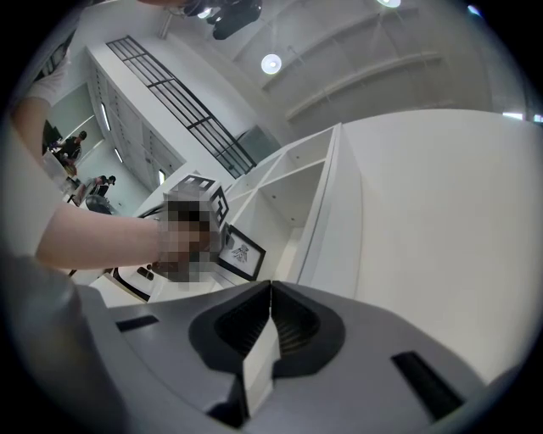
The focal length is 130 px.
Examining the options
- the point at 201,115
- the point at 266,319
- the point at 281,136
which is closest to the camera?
the point at 266,319

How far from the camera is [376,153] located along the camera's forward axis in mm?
539

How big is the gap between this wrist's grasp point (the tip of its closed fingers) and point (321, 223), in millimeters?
101

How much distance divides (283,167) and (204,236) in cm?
50.9

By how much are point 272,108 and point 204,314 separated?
201.82 inches

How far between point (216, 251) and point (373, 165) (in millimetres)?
720

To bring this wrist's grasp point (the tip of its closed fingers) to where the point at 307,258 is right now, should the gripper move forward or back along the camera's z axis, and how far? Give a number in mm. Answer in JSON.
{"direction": "forward", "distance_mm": 33}

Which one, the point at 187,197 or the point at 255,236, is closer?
the point at 187,197

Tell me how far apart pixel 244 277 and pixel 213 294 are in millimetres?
286

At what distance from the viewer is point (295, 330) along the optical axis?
0.07m

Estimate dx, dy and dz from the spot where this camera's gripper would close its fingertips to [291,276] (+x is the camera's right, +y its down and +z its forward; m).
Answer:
(0.028, 0.016, 0.029)

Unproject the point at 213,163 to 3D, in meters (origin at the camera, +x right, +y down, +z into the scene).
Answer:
(-1.160, -1.042, 2.262)

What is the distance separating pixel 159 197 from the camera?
1520mm

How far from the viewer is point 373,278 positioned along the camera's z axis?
25.7 cm

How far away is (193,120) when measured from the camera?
212.2 cm

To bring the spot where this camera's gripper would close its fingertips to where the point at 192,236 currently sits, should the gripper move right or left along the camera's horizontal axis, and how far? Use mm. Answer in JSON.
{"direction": "left", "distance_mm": 101}

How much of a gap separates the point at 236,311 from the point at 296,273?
0.284 ft

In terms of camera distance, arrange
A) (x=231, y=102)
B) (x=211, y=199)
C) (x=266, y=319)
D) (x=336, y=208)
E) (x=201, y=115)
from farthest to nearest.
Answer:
(x=231, y=102), (x=201, y=115), (x=336, y=208), (x=211, y=199), (x=266, y=319)

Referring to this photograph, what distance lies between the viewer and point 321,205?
7.30 inches

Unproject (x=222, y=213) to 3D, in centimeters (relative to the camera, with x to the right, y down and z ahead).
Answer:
(-8.4, -0.5, 20.6)

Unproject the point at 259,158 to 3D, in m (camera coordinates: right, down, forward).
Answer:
(-0.482, -2.058, 4.326)

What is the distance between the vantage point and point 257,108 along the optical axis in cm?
327.7

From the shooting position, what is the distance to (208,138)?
2486 mm

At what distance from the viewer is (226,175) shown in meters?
2.41

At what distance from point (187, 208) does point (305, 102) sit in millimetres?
5043

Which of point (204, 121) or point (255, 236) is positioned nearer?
point (255, 236)

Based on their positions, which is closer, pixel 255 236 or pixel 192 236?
pixel 192 236
